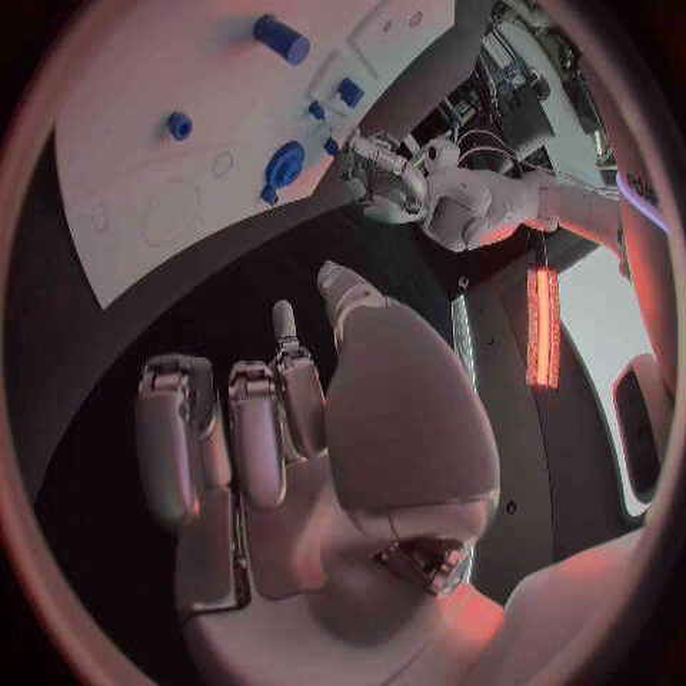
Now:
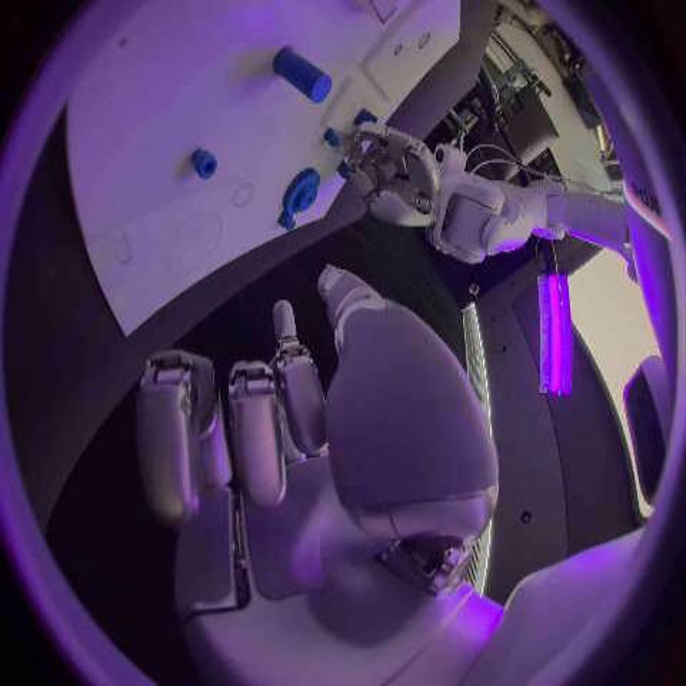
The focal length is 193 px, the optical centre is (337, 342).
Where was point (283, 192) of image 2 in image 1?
[265, 165]
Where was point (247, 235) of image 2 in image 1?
[228, 207]
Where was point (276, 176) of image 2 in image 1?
[258, 147]
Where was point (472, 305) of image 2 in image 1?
[461, 297]
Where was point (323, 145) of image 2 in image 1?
[308, 117]
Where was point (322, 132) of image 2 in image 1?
[307, 104]
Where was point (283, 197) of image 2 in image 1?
[266, 171]
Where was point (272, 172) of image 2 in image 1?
[253, 142]
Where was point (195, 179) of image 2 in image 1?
[170, 141]
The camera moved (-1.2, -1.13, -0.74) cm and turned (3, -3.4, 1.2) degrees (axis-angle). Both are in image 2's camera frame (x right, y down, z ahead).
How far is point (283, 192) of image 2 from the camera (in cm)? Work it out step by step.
In image 1: (265, 165)
Lens distortion: too large to triangulate
Depth by eye ≈ 21.2 cm
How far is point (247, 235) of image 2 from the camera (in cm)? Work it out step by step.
In image 1: (228, 207)
Lens distortion: too large to triangulate
Depth by eye ≈ 21.8 cm
